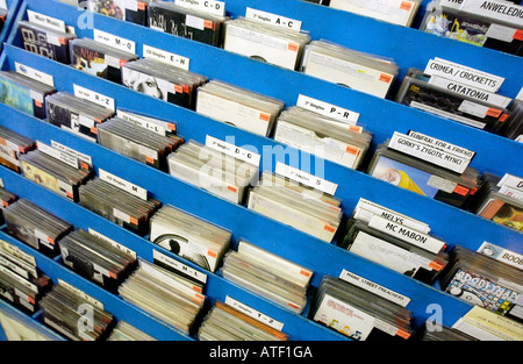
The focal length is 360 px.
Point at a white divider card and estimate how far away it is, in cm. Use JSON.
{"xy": [429, 152], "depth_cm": 46.3}
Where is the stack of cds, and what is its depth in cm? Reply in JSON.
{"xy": [423, 176], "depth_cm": 46.9}
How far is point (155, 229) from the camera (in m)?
0.61
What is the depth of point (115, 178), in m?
0.64
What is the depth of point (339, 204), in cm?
53.2
